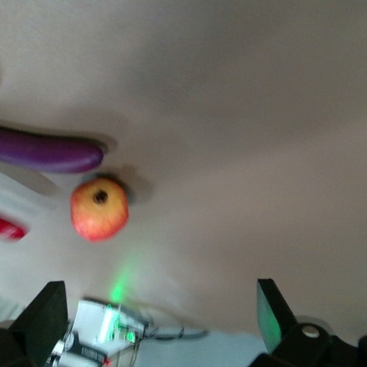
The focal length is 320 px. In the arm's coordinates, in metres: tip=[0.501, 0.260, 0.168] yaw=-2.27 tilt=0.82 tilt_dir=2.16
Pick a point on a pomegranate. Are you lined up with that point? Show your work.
Pomegranate: at (99, 208)
Spot straight below the gripper: (224, 86)
Error right in the picture ≈ -0.122 m
Error up in the picture ≈ -0.159 m
Picture right, in the arm's axes = (cos(yaw), sin(yaw)) = (cos(-2.27), sin(-2.27)) = (-0.644, -0.765)
Picture up, in the arm's axes = (-sin(yaw), cos(yaw)) = (0.765, -0.644)
Move = error right · picture right + error up · picture up = -0.122 · (-0.644, -0.765) + (-0.159) · (0.765, -0.644) = (-0.043, 0.196) m
New position = tip + move = (0.501, 0.260) + (-0.043, 0.196) = (0.458, 0.456) m
Distance to move = √((-0.043)² + 0.196²) = 0.201 m
Lined up (within 0.02 m)? 0.201 ≥ 0.02, so no
